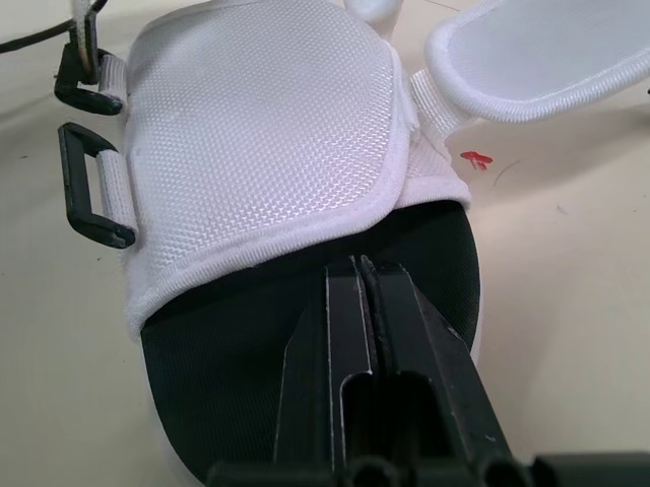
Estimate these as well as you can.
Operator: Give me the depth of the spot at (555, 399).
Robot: ~0.095 meters
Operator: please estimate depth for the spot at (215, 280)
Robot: ~0.103 meters
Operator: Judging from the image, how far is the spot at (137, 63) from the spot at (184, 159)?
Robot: ~0.050 meters
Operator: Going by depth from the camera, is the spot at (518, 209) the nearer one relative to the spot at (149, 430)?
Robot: no
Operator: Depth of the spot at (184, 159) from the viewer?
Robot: ~0.109 meters
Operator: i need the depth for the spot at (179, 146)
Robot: ~0.112 meters
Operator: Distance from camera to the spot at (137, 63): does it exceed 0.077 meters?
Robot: yes
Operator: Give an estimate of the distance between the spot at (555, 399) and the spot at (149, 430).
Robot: ~0.098 meters
